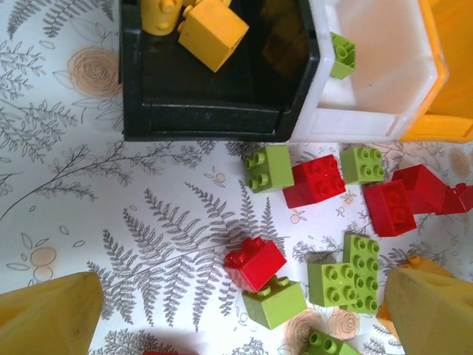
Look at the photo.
Prompt: A curtain drawn sideways across the camera's view hides the small red plastic brick at column 388, row 203 sooner than the green lego at column 279, row 301. Was it drawn from the left or right?
Response: Right

Prompt: Would the claim 'the green lego at column 279, row 301 sits to the left of the small red plastic brick at column 388, row 203 from the camera's view' be accurate?
Response: Yes

Prompt: If only the left half of the picture were blacked out, would the red lego at column 318, row 179 be mostly blacked out too?
Response: No

